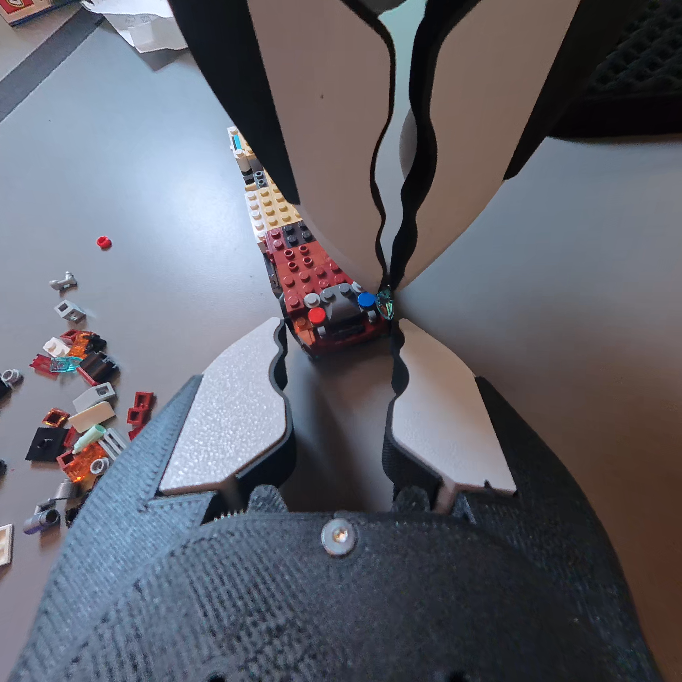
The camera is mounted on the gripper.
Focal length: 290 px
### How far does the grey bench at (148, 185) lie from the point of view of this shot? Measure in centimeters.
I'd say 21.4 cm.

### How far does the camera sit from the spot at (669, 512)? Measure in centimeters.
Maybe 11.9 cm.

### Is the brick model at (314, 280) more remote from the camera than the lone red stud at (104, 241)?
no

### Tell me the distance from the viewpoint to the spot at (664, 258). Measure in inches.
That's 6.3 in.

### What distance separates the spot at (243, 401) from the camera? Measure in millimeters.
Approximately 82 mm.

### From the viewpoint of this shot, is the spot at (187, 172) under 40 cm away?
yes

